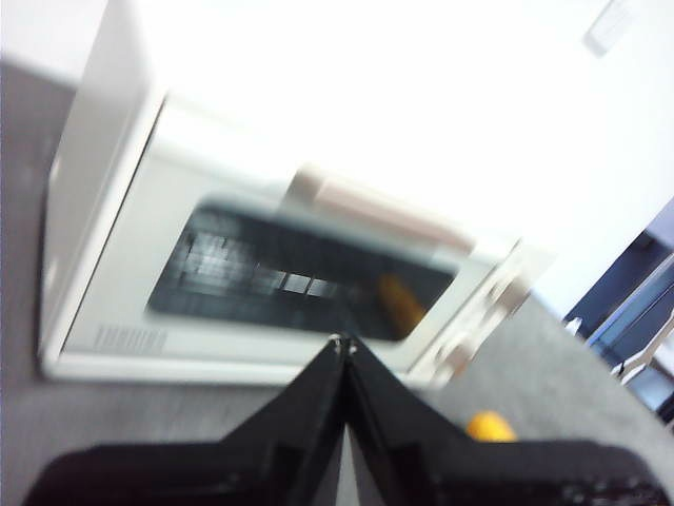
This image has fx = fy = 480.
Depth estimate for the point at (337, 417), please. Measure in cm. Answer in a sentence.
The range from the camera to the point at (337, 417) is 10.5 cm.
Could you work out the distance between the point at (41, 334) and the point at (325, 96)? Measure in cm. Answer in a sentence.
The distance from the point at (41, 334) to the point at (325, 96) is 63.5 cm.
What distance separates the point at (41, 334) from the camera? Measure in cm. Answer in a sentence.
The estimated depth of the point at (41, 334) from the camera is 28.5 cm.
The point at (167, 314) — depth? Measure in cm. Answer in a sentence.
The camera is separated from the point at (167, 314) by 28.8 cm.
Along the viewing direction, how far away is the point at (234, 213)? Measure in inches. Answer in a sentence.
The distance from the camera to the point at (234, 213) is 10.2 in.
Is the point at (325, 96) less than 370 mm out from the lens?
no
